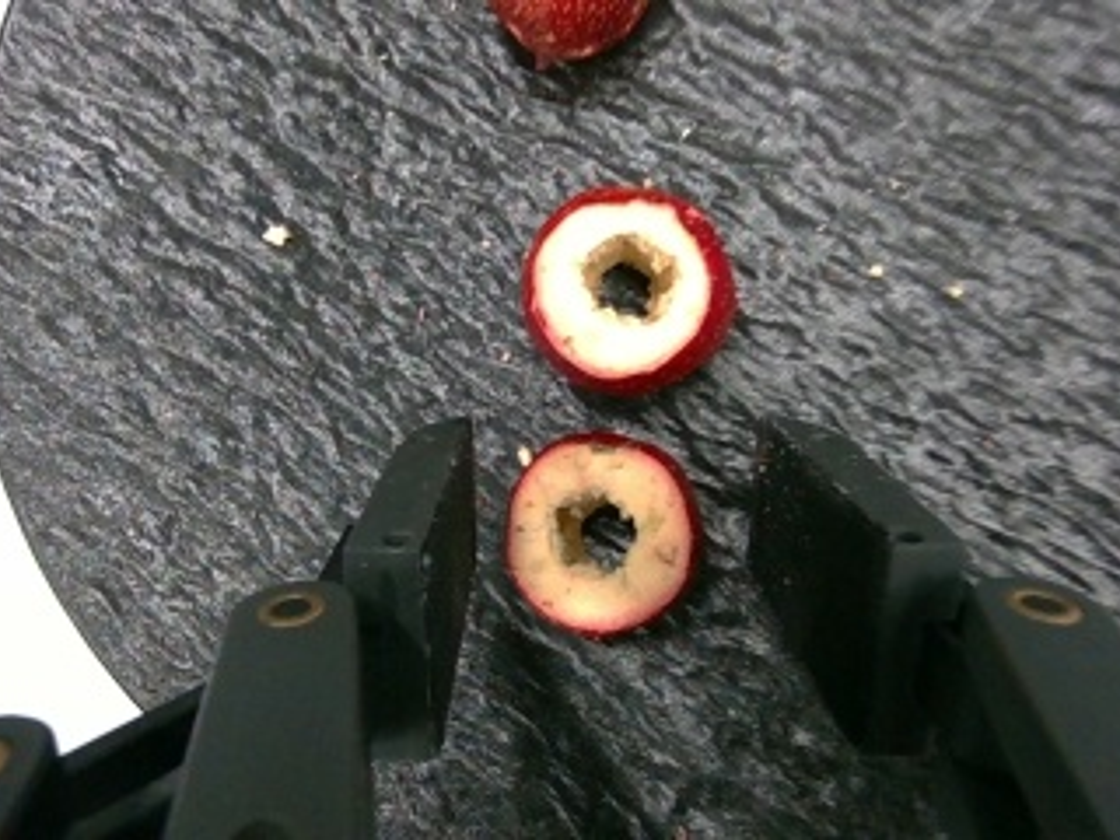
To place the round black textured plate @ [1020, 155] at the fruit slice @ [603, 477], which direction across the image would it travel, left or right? left
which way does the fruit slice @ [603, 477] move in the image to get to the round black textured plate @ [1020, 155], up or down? up
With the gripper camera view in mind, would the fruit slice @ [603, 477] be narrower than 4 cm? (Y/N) Y
